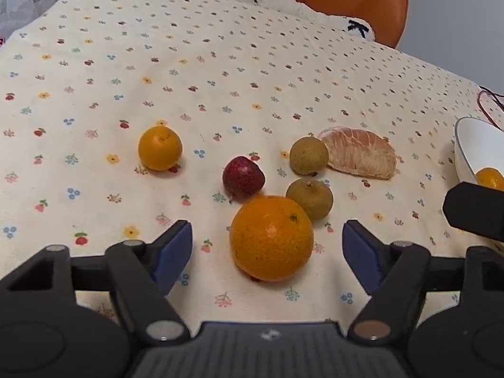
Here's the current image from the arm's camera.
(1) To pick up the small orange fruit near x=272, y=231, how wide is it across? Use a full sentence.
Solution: For the small orange fruit near x=272, y=231, the width is 3.9 centimeters.
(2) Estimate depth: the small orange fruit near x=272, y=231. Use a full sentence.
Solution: Seen from the camera, the small orange fruit near x=272, y=231 lies at a depth of 14.9 centimeters.
